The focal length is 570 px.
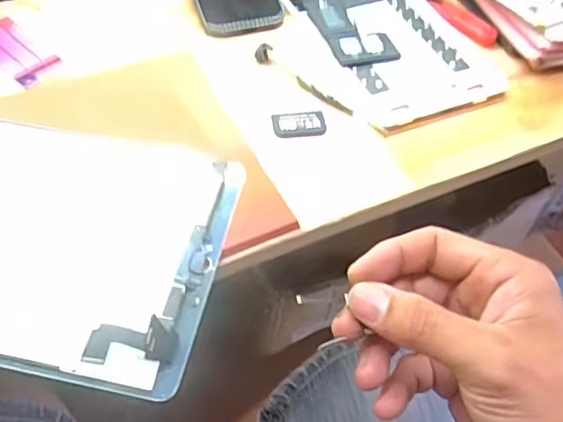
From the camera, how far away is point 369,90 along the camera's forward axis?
447 mm

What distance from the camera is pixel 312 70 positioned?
449 millimetres

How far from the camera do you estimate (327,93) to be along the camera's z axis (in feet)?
1.431

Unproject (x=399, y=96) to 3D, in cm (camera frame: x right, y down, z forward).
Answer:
(9.2, -8.9, 44.4)

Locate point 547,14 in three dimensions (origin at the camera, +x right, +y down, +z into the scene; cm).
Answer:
(21.6, -15.9, 46.1)

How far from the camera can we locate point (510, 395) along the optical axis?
0.216m

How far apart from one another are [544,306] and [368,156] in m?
0.197

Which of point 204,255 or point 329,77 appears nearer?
point 204,255

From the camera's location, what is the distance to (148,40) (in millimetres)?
473

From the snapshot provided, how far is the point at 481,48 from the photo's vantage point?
0.482 m

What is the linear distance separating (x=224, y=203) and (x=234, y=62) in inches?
5.63

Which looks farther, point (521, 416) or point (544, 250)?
point (544, 250)

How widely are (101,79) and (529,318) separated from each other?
1.150ft

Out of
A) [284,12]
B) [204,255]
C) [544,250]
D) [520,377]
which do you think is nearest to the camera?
[520,377]

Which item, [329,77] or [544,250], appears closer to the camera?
[329,77]

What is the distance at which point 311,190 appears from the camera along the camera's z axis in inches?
15.37

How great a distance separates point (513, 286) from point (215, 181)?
0.201 metres

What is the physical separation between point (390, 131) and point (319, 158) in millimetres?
61

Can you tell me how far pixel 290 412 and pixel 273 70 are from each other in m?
0.288

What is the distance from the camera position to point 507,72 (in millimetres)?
469

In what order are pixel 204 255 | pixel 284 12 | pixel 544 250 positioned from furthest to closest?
1. pixel 544 250
2. pixel 284 12
3. pixel 204 255

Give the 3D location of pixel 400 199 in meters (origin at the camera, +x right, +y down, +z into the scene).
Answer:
(0.082, -0.008, 0.390)

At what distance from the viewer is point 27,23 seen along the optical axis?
0.477 m
